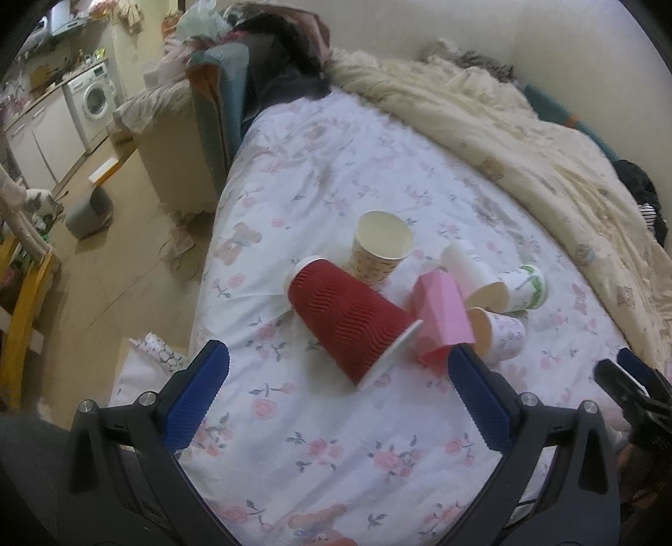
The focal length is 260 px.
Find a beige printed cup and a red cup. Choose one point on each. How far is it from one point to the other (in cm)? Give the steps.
Beige printed cup: pixel (383, 240), depth ≈ 27.7 cm
Red cup: pixel (358, 326), depth ≈ 21.0 cm
Gap in the image plane ≈ 8.6 cm
Depth gap = 27.7 - 21.0 = 6.7 cm
Total distance = sqrt(gap in the image plane^2 + depth gap^2) = sqrt(8.6^2 + 6.7^2) = 10.9 cm
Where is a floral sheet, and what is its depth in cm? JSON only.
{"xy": [297, 458], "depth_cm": 18.7}
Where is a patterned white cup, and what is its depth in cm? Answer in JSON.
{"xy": [500, 336], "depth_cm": 22.9}
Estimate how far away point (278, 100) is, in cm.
59.2
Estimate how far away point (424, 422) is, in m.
0.23
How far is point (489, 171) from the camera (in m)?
0.49
